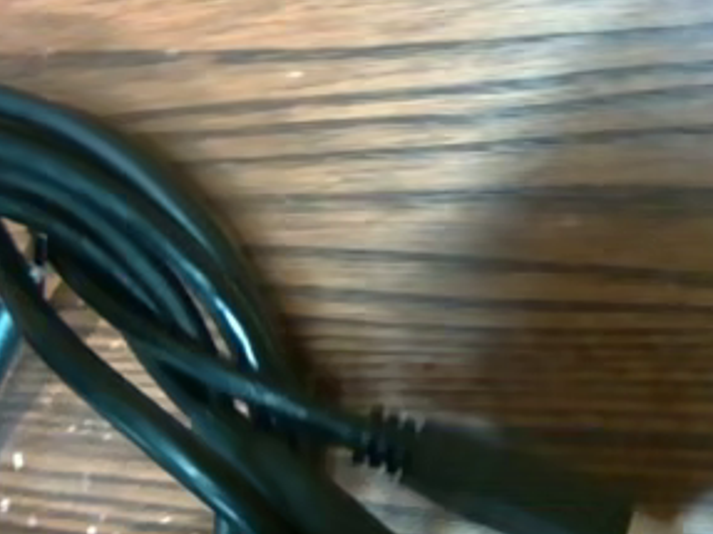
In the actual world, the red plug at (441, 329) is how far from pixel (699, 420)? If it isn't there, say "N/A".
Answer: N/A
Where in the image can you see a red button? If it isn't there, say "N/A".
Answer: N/A
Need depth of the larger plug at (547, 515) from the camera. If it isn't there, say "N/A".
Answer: Depth: 0.111 m.
